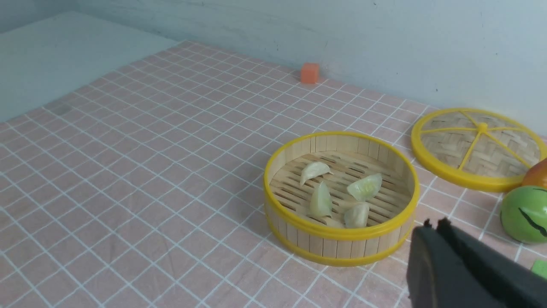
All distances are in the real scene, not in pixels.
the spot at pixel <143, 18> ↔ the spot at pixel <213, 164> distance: 0.786 m
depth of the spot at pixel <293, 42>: 0.935 m
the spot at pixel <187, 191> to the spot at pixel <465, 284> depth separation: 0.557 m
